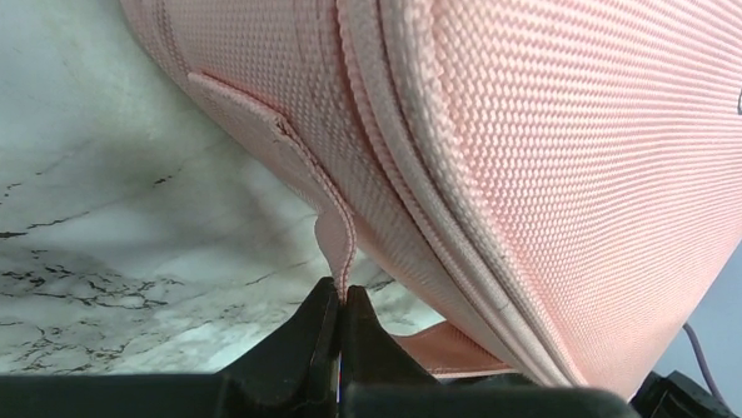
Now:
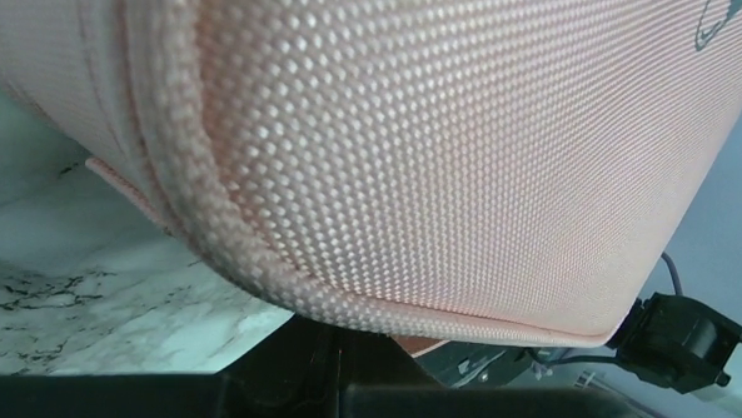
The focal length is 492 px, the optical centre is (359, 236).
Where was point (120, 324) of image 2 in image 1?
[177, 333]
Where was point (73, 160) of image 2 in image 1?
[168, 173]
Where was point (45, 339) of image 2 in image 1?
[111, 338]
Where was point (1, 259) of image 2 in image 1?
[91, 256]
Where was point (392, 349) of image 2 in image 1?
on the gripper
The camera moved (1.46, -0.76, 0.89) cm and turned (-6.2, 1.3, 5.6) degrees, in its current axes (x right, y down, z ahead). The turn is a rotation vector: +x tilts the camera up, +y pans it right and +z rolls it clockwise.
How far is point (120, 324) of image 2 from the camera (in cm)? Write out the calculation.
Match in image 1: (177, 333)
Lens distortion: small
Corrected for the turn = (177, 333) rotated by (6.2, -1.3, -5.6) degrees = (175, 297)
Shift in x = 175 - 120 = 55 px
Pixels from centre = 175 - 359 = -184 px
Depth = (focal length · move right - pixels from centre · move ahead) / shift = (492 · 1.46 - (-184) · 0.89) / 55 = (718.32 - (-163.76)) / 55 = 882.08 / 55 = 16.0 cm
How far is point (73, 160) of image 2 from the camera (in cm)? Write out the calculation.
Match in image 1: (168, 173)
Lens distortion: small
Corrected for the turn = (168, 173) rotated by (6.2, -1.3, -5.6) degrees = (143, 137)
Shift in x = 143 - 73 = 70 px
Pixels from centre = 143 - 359 = -216 px
Depth = (focal length · move right - pixels from centre · move ahead) / shift = (492 · 1.46 - (-216) · 0.89) / 70 = (718.32 - (-192.24)) / 70 = 910.56 / 70 = 13.0 cm
